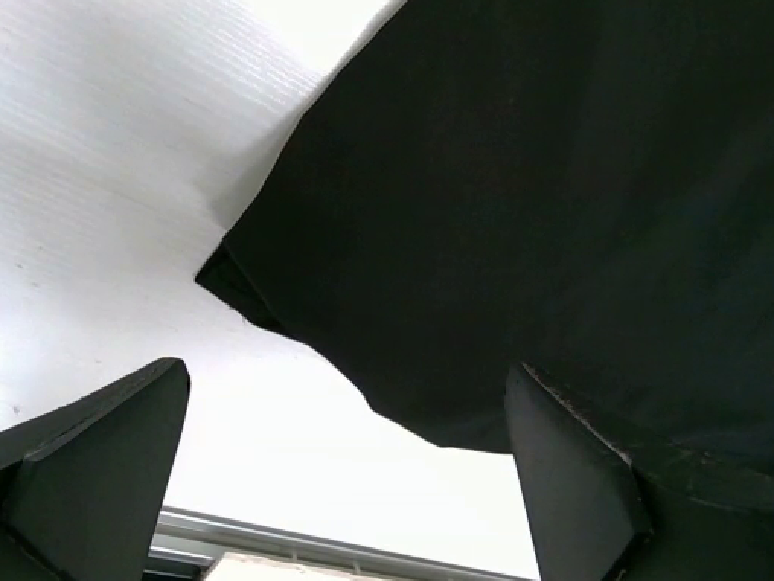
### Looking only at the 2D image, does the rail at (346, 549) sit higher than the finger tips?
No.

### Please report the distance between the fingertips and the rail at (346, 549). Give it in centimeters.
About 30.3 centimetres from the rail at (346, 549).

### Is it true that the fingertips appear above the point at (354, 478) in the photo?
Yes.

